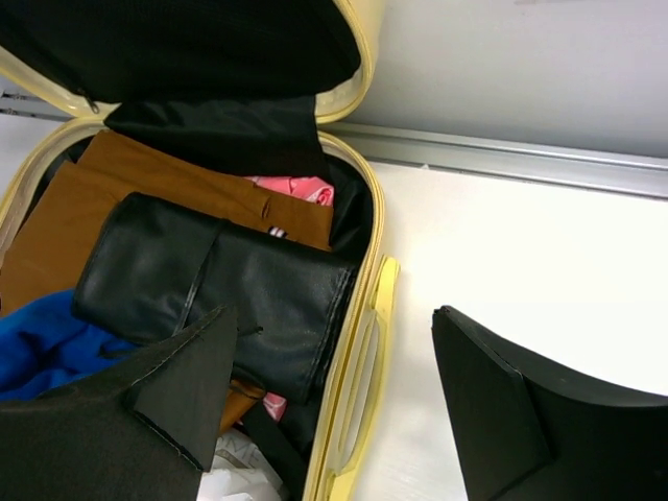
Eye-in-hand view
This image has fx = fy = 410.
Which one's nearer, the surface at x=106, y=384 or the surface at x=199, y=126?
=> The surface at x=106, y=384 is closer.
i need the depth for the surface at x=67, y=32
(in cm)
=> Depth: 35.4cm.
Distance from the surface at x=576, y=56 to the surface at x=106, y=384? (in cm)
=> 40.2cm or so.
